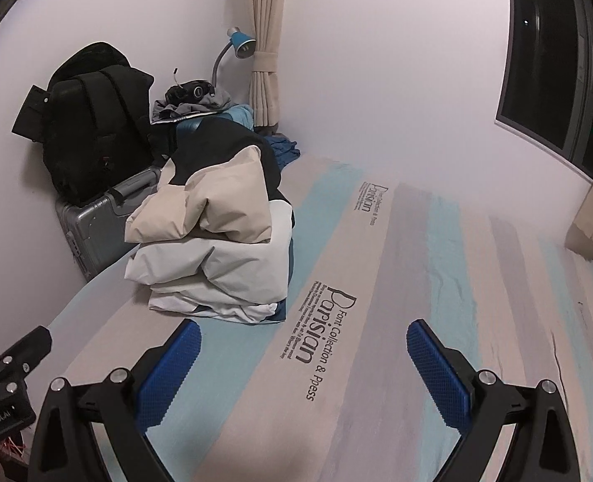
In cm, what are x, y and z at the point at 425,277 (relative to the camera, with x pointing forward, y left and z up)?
(58.8, -32.8, -8.9)

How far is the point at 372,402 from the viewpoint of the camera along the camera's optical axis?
1.043ft

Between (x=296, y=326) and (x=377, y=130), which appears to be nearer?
(x=296, y=326)

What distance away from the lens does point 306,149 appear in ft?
3.718

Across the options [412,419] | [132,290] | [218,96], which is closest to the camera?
[412,419]

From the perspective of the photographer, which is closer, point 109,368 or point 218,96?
point 109,368

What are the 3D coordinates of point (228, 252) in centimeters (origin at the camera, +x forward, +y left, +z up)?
(36.1, 9.9, -1.6)

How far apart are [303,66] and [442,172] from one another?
2.445 ft

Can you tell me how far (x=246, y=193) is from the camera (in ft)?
1.152

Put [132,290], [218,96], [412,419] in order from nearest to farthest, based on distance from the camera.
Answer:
[412,419] → [132,290] → [218,96]

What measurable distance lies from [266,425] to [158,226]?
330 mm

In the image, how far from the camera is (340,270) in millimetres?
583

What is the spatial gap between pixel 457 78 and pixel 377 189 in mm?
591

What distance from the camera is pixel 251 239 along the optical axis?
0.376m

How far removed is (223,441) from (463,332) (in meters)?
0.505

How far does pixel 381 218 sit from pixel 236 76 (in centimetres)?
89.4

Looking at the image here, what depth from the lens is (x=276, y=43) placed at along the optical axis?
81.9cm

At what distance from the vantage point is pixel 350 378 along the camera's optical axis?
362 mm

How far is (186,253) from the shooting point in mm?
358

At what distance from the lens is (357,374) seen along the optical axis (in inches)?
14.50

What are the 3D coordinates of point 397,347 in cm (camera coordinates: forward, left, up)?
(41.2, -18.4, -19.4)

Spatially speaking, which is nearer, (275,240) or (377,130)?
(275,240)

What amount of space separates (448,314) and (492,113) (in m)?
0.836
